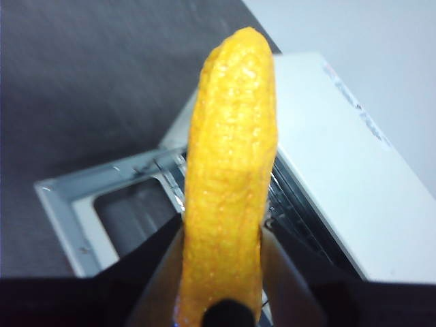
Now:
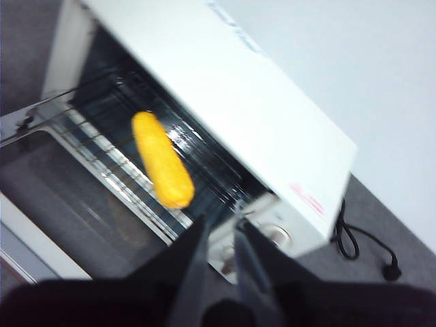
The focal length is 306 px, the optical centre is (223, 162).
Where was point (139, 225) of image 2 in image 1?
hidden
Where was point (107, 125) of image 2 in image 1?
hidden
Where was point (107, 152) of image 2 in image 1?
hidden
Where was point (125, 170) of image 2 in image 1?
hidden
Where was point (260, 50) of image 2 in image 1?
[384, 136]
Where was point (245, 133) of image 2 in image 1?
[366, 235]
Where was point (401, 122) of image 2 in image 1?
out of view
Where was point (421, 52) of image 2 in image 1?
out of view
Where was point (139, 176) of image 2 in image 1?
hidden
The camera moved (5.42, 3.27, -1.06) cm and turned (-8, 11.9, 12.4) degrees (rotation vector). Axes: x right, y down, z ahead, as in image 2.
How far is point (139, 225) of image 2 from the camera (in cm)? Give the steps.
In image 1: hidden, so can't triangulate
Depth by eye ~ 42.5 cm
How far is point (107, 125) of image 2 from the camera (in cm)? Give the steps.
In image 1: hidden, so can't triangulate
Depth by eye ~ 43.5 cm
